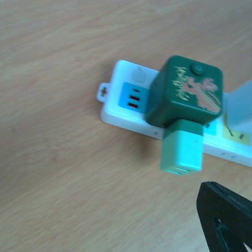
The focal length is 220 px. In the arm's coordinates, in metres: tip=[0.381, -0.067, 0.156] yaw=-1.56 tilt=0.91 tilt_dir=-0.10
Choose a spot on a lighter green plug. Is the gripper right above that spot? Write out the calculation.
Lighter green plug: pixel (181, 144)
Going straight down, the gripper lands at: (75, 209)
Gap right in the image ≈ 0.088 m
Gap up in the image ≈ 0.052 m
Image right, in the arm's axes = (cos(yaw), sin(yaw)) = (cos(-1.56), sin(-1.56)) = (0.011, -1.000)
Image up, in the arm's axes = (-sin(yaw), cos(yaw)) = (1.000, 0.011)
Move = gap right × image right + gap up × image up = 0.088 × (0.011, -1.000) + 0.052 × (1.000, 0.011) = (0.053, -0.087) m
Target = tip + move = (0.381, -0.067) + (0.053, -0.087) = (0.434, -0.154) m
Distance to move = √(0.053² + (-0.087)²) = 0.102 m
Lined up (within 0.02 m)? 0.102 ≥ 0.02, so no
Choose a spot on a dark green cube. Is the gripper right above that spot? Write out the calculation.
Dark green cube: pixel (186, 92)
Going straight down, the gripper lands at: (75, 209)
Gap right in the image ≈ 0.088 m
Gap up in the image ≈ 0.094 m
Image right, in the arm's axes = (cos(yaw), sin(yaw)) = (cos(-1.56), sin(-1.56)) = (0.011, -1.000)
Image up, in the arm's axes = (-sin(yaw), cos(yaw)) = (1.000, 0.011)
Move = gap right × image right + gap up × image up = 0.088 × (0.011, -1.000) + 0.094 × (1.000, 0.011) = (0.095, -0.087) m
Target = tip + move = (0.381, -0.067) + (0.095, -0.087) = (0.476, -0.154) m
Distance to move = √(0.095² + (-0.087)²) = 0.129 m
Lined up (within 0.02 m)? 0.129 ≥ 0.02, so no
